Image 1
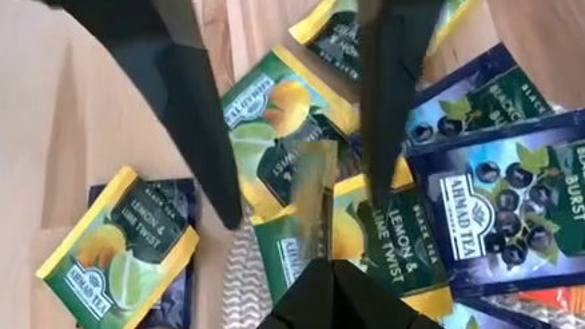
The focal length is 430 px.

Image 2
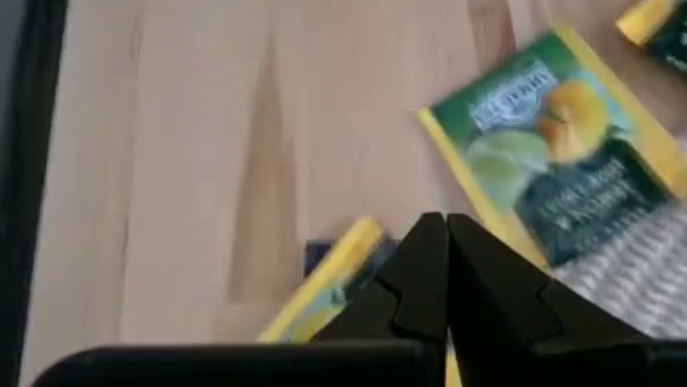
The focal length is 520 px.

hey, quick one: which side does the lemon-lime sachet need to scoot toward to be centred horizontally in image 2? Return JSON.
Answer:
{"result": "left"}
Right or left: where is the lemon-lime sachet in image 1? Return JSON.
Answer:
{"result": "left"}
